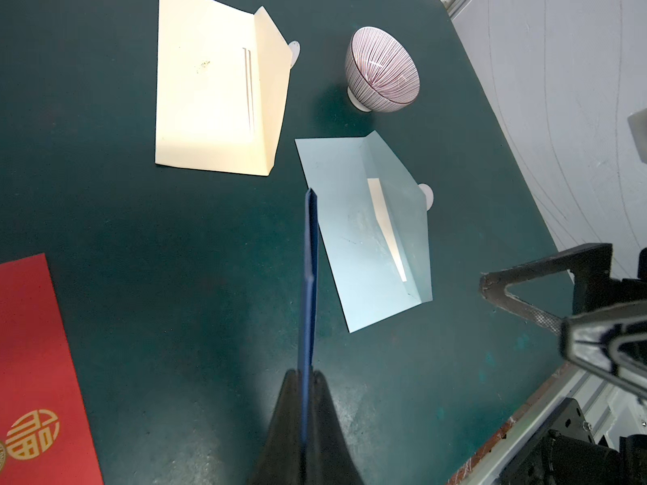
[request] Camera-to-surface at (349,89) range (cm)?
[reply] About 42.5 centimetres.
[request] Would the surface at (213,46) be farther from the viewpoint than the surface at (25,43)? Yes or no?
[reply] Yes.
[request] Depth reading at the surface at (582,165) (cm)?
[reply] About 58.6 centimetres.
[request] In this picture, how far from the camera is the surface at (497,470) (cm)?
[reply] About 36.3 centimetres.
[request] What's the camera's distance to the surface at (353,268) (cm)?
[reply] About 35.5 centimetres.
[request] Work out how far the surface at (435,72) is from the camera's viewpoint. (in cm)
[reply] About 56.1 centimetres.
